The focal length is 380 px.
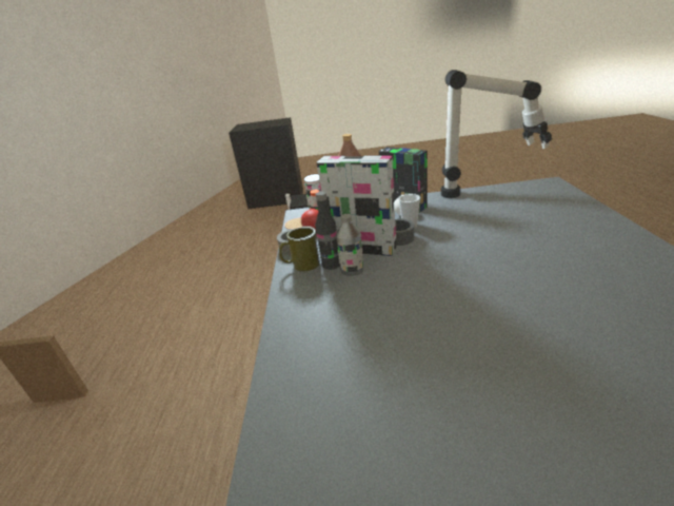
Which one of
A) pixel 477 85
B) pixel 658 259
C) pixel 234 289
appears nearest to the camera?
pixel 658 259

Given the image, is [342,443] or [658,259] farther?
[658,259]

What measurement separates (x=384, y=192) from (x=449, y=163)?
0.493 m

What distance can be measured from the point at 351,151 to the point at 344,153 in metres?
0.022

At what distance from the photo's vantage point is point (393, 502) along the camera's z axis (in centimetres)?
56.7

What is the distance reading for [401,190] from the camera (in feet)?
4.646

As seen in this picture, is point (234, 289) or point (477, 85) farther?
point (234, 289)

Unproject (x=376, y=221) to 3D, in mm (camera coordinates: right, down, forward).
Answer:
(116, -91, 1127)

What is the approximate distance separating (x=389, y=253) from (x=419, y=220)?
0.844ft

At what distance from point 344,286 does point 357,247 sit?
11.3cm

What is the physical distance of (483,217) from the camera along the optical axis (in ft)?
4.321

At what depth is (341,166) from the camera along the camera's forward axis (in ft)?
3.533

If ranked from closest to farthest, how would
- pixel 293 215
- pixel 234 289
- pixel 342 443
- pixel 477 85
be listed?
pixel 342 443, pixel 477 85, pixel 293 215, pixel 234 289

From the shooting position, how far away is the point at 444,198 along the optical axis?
1.494 meters

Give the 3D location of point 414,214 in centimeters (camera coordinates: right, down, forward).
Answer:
(25.7, -12.8, 128.0)

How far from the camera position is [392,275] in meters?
1.079

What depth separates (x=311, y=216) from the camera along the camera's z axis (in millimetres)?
1334

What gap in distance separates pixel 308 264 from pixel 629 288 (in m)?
0.814

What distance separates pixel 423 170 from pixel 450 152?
0.149 metres

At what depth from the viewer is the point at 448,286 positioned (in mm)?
1006

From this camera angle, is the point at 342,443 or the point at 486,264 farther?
the point at 486,264

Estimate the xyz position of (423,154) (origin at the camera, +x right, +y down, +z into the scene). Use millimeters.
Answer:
(299, -339, 1327)

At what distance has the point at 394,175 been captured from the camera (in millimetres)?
1408
